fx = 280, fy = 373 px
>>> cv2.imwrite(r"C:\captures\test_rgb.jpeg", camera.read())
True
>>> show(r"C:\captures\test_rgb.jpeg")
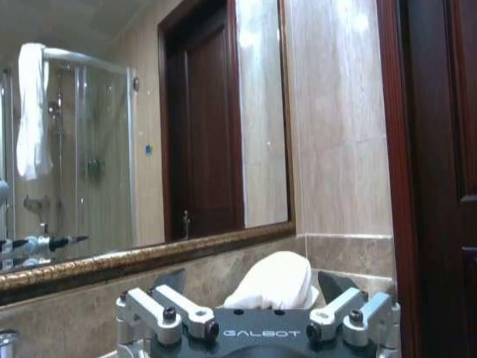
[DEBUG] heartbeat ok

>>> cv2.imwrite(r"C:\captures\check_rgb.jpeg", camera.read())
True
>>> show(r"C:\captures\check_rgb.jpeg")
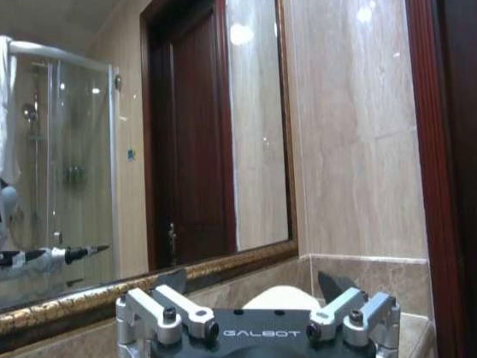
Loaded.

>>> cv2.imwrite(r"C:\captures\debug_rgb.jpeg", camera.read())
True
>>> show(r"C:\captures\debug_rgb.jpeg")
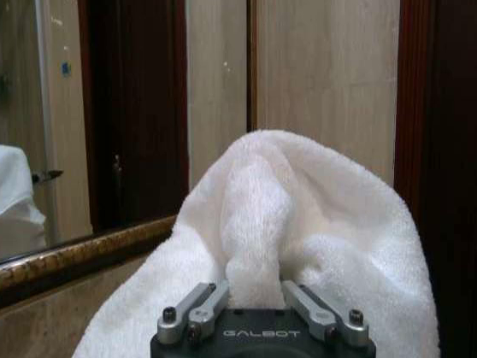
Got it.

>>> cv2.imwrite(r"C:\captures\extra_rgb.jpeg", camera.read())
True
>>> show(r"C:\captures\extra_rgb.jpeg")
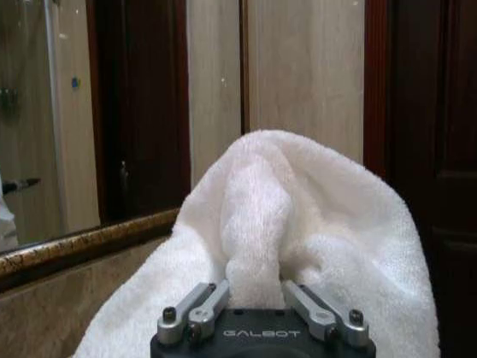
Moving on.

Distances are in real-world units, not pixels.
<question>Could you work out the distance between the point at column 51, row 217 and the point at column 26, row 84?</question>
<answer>0.7 m.</answer>
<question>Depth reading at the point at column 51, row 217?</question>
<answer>1.9 m.</answer>
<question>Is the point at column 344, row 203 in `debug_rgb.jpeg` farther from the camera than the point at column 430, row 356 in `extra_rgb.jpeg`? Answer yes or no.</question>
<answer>Yes.</answer>
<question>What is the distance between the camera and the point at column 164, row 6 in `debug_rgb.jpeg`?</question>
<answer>1.2 m.</answer>
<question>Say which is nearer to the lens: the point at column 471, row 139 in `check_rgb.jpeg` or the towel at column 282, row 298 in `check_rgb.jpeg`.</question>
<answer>The towel at column 282, row 298 in `check_rgb.jpeg`.</answer>
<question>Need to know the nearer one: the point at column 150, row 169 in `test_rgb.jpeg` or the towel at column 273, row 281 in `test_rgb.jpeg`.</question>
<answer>The towel at column 273, row 281 in `test_rgb.jpeg`.</answer>
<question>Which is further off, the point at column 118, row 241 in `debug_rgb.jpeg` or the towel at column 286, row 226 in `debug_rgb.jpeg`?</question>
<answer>The point at column 118, row 241 in `debug_rgb.jpeg`.</answer>
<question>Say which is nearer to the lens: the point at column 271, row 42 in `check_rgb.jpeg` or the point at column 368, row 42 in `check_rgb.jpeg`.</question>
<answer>The point at column 368, row 42 in `check_rgb.jpeg`.</answer>
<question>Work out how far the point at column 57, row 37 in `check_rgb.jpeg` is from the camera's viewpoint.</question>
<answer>2.1 m.</answer>
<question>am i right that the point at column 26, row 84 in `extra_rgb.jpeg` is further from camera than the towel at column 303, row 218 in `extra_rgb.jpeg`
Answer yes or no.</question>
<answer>Yes.</answer>
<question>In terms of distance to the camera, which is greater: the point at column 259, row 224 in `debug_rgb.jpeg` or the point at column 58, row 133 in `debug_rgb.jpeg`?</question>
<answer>The point at column 58, row 133 in `debug_rgb.jpeg`.</answer>
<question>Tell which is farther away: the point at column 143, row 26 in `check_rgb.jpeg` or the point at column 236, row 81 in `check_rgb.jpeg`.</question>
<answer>The point at column 143, row 26 in `check_rgb.jpeg`.</answer>
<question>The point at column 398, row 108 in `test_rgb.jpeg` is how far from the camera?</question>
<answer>1.0 m.</answer>
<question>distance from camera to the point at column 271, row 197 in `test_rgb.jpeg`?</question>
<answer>1.4 m.</answer>
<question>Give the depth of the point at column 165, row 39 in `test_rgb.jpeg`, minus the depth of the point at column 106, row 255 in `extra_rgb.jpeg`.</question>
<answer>1.4 m.</answer>
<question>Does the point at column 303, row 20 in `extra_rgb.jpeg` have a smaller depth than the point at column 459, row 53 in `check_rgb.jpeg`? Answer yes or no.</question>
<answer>No.</answer>
